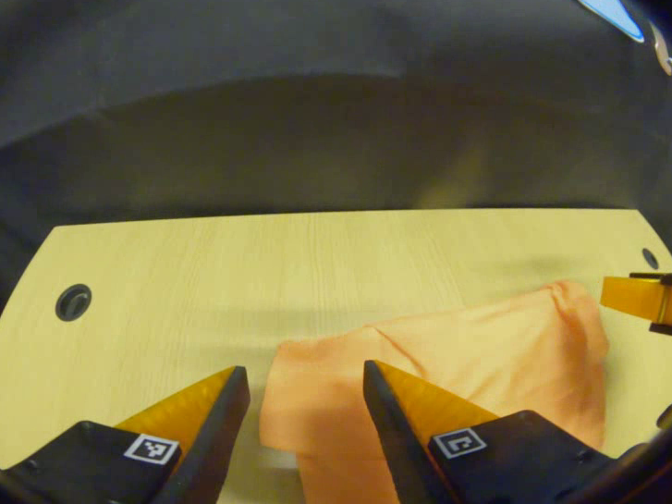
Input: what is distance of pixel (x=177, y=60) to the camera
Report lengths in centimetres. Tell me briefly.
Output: Looking through the camera, pixel (x=177, y=60) is about 20.1 centimetres away.
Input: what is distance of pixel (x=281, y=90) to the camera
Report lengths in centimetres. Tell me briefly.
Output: Looking through the camera, pixel (x=281, y=90) is about 24.2 centimetres away.
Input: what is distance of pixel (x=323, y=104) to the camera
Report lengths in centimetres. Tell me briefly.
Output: Looking through the camera, pixel (x=323, y=104) is about 25.8 centimetres away.
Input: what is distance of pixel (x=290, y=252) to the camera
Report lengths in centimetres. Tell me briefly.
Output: Looking through the camera, pixel (x=290, y=252) is about 34.4 centimetres away.
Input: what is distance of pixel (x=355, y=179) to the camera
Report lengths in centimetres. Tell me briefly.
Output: Looking through the camera, pixel (x=355, y=179) is about 33.1 centimetres away.
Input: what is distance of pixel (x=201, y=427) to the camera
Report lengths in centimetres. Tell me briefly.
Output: Looking through the camera, pixel (x=201, y=427) is about 7.6 centimetres away.
